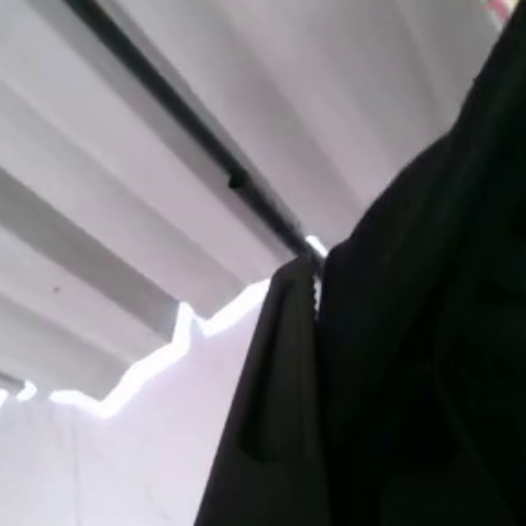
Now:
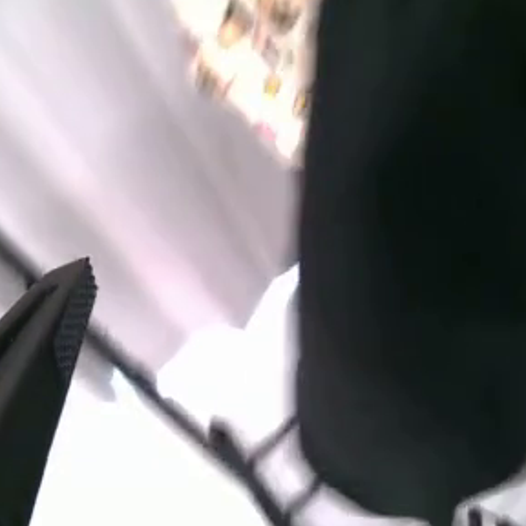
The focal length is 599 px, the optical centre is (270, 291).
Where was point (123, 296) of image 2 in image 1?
[315, 180]
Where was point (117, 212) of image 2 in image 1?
[319, 93]
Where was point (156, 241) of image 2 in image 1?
[354, 125]
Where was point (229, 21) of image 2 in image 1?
out of view
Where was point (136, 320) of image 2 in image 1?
[325, 204]
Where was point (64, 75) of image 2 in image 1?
out of view
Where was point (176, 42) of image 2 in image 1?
out of view
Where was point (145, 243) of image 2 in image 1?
[343, 127]
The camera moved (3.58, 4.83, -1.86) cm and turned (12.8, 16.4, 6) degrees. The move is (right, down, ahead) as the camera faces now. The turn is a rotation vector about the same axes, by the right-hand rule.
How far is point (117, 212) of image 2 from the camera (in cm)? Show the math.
Match in image 1: (319, 93)
Lens distortion: small
With the camera's turn undone = (319, 93) rotated by (-12.8, -16.4, -6) degrees = (133, 236)
Shift in y = 236 - 212 = 24 px
Pixels from centre = 236 - 291 = -55 px
Depth = (focal length * move down - pixels from centre * move ahead) / shift = (599 * 4.83 - (-55) * (-1.86)) / 24 = (2893.17 - 102.3) / 24 = 2790.87 / 24 = 116.3 cm
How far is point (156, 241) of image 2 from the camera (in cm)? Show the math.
Match in image 1: (354, 125)
Lens distortion: small
With the camera's turn undone = (354, 125) rotated by (-12.8, -16.4, -6) degrees = (171, 264)
Shift in y = 264 - 241 = 23 px
Pixels from centre = 264 - 291 = -27 px
Depth = (focal length * move down - pixels from centre * move ahead) / shift = (599 * 4.83 - (-27) * (-1.86)) / 23 = (2893.17 - 50.22) / 23 = 2842.95 / 23 = 123.6 cm
